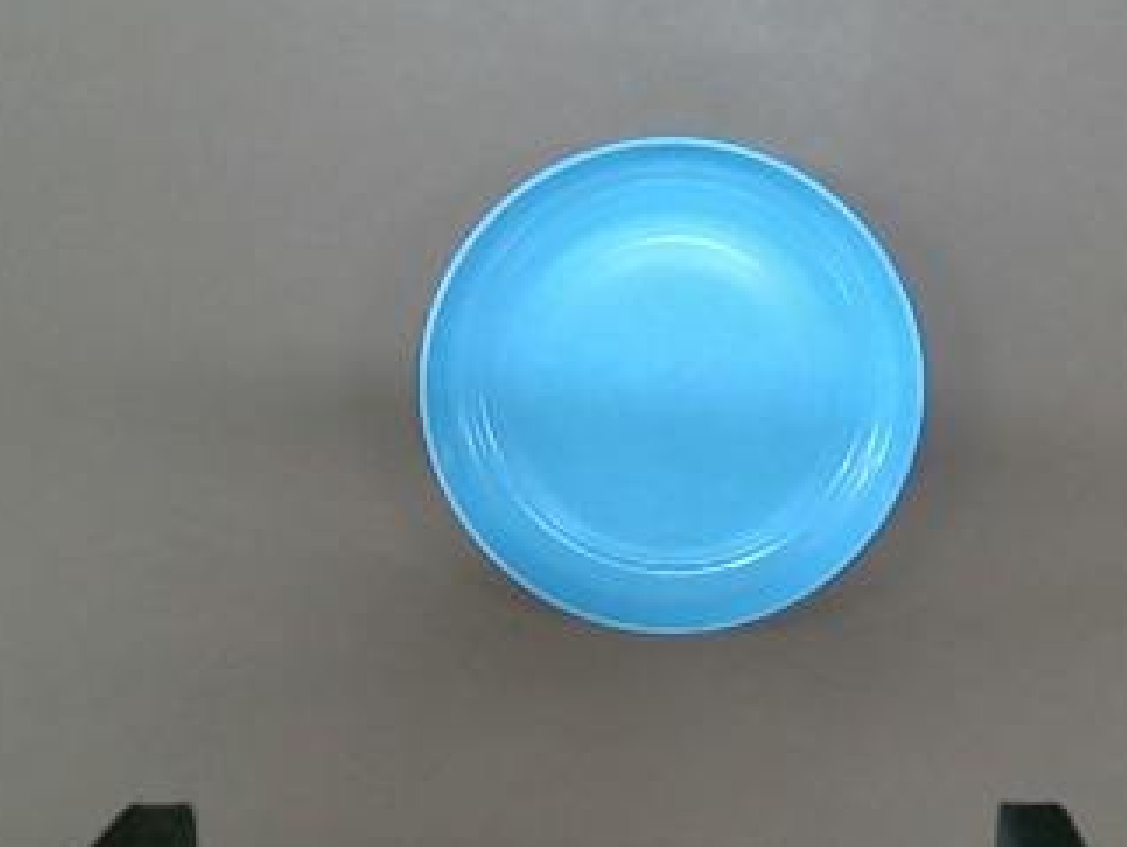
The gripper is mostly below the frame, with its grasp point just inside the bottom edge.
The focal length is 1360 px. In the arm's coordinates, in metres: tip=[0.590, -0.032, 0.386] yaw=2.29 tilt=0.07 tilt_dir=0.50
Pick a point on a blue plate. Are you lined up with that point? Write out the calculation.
Blue plate: pixel (670, 365)
Going straight down, the gripper lands at: (674, 329)
Gap right in the picture ≈ -0.002 m
Gap up in the picture ≈ -0.014 m
Picture right, in the arm's axes = (cos(yaw), sin(yaw)) = (cos(2.29), sin(2.29)) = (-0.659, 0.752)
Picture up, in the arm's axes = (-sin(yaw), cos(yaw)) = (-0.752, -0.659)
Move = gap right · picture right + gap up · picture up = -0.002 · (-0.659, 0.752) + (-0.014) · (-0.752, -0.659) = (0.012, 0.008) m
Target = tip + move = (0.590, -0.032) + (0.012, 0.008) = (0.602, -0.024) m
Distance to move = √(0.012² + 0.008²) = 0.014 m
Lined up (within 0.02 m)? 0.014 < 0.02, so yes
